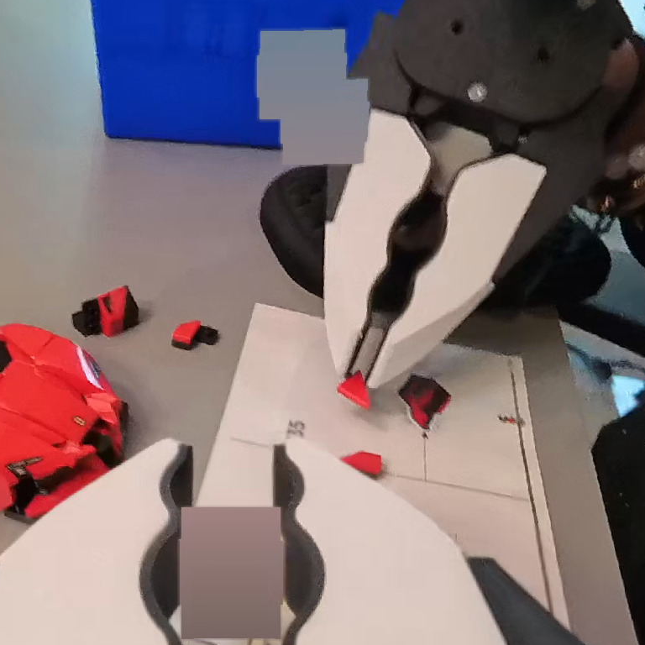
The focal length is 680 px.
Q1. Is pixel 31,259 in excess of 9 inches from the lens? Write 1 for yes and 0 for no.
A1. 1

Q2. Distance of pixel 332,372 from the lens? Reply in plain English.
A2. The camera's distance to pixel 332,372 comes out to 11.7 inches.

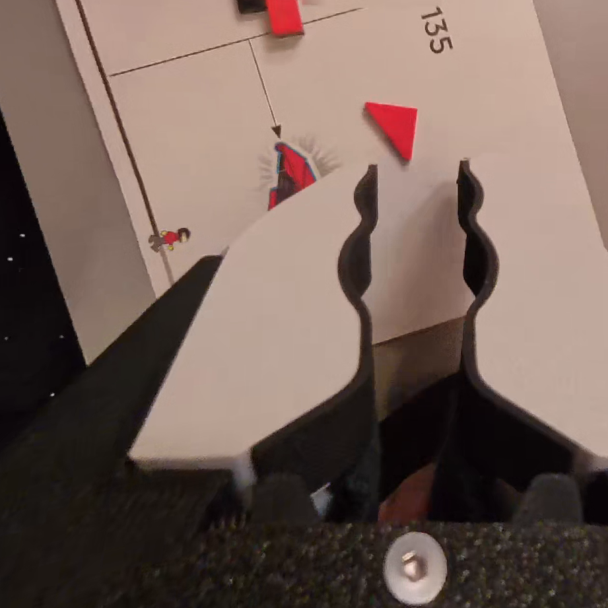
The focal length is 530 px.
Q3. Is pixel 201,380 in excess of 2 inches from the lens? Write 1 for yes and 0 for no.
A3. 1

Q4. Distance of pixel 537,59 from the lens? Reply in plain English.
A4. The camera's distance to pixel 537,59 comes out to 5.2 inches.

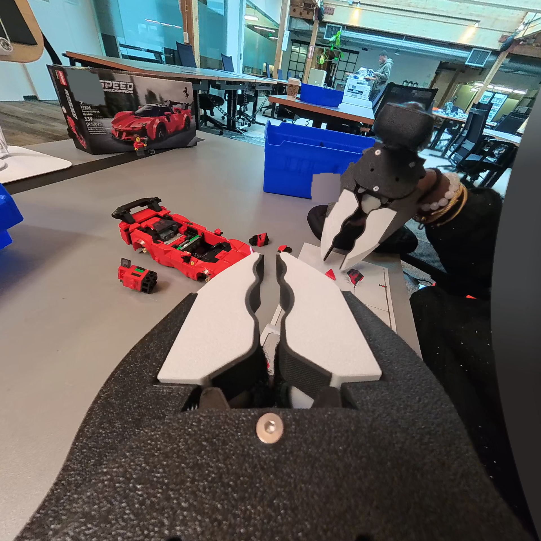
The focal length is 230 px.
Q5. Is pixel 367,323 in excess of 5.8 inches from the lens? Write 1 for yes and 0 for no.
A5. 0

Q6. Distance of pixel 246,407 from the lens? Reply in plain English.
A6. The camera's distance to pixel 246,407 comes out to 6.5 inches.

